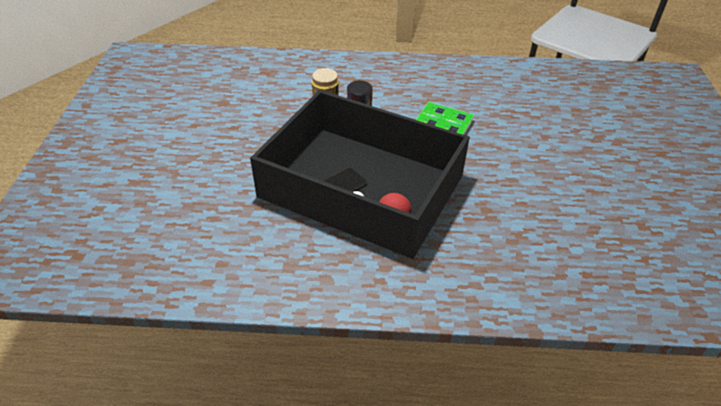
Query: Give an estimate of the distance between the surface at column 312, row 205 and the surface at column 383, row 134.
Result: 0.29 m or so.
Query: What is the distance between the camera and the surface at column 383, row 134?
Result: The camera is 1.43 m from the surface at column 383, row 134.
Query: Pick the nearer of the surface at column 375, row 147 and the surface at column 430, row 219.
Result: Closer: the surface at column 430, row 219
